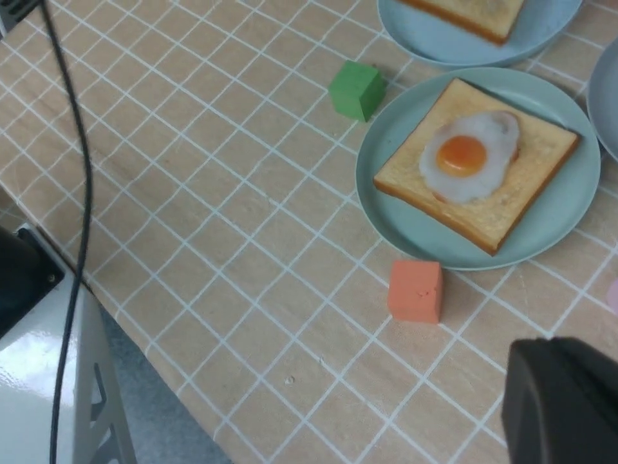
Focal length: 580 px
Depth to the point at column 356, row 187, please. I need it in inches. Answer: 19.0
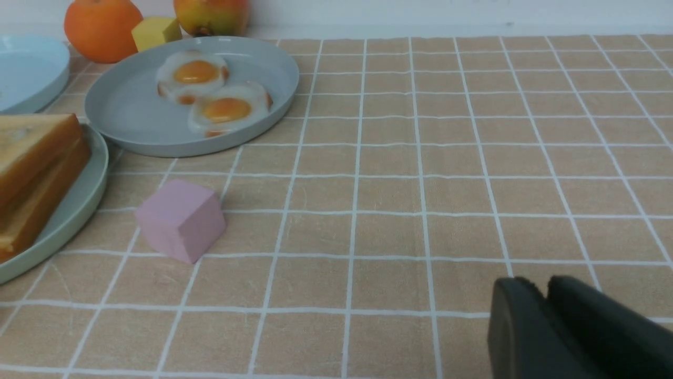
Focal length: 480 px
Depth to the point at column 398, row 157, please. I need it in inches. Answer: 14.5
